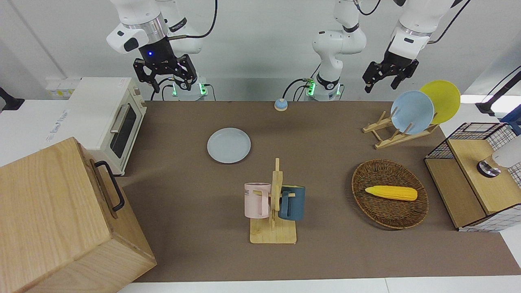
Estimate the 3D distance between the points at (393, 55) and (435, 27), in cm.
10.2
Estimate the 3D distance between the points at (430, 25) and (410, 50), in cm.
6.5
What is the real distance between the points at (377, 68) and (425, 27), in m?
0.141
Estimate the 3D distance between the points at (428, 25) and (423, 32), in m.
0.016
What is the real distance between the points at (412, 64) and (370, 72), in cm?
12.8
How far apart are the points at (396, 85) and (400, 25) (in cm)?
21.2
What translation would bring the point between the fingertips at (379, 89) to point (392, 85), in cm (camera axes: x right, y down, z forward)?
4.2, -1.2, 0.3
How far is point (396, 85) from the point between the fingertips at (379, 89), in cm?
4.8
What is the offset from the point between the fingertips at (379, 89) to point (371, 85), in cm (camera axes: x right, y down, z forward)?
-4.4, -0.2, -4.1
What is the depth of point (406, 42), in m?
0.588
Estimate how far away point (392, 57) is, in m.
0.661
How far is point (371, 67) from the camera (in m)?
0.700
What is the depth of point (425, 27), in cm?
57.3
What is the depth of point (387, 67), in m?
0.695
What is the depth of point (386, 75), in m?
0.711
